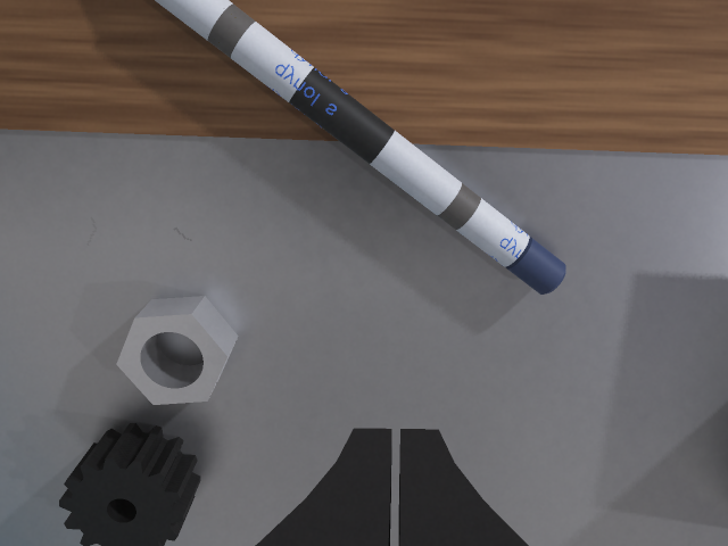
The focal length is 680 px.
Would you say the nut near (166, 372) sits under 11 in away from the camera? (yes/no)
Yes.
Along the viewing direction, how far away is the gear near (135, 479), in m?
Roughly 0.19 m from the viewpoint.
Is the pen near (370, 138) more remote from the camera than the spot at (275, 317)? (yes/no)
No.
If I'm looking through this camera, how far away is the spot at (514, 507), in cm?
It's roughly 21 cm from the lens.
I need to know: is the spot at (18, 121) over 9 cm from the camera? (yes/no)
Yes.
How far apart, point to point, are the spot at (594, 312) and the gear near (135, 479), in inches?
approx 5 in
